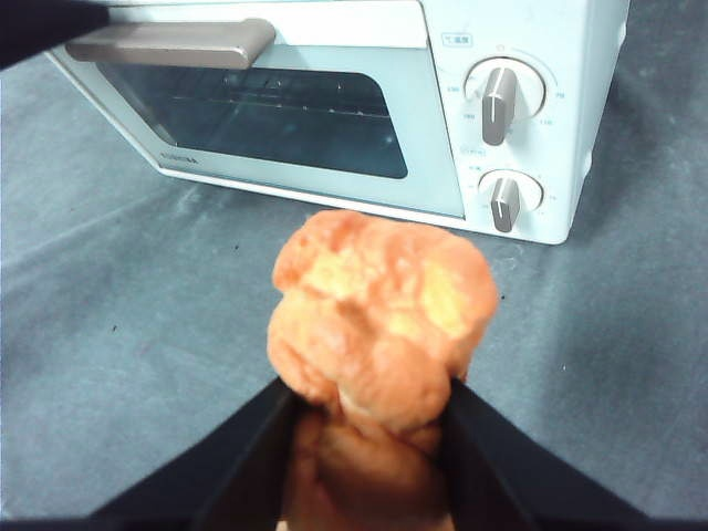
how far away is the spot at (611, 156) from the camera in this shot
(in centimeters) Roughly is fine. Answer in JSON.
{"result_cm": 37}
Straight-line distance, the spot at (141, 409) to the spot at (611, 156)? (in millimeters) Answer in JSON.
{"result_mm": 398}
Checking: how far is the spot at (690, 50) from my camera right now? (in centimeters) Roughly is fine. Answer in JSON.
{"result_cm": 40}
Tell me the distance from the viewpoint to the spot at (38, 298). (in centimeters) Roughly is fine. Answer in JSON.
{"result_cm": 47}
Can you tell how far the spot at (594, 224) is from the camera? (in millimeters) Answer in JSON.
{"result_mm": 350}
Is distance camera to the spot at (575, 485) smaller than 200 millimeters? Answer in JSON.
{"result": true}
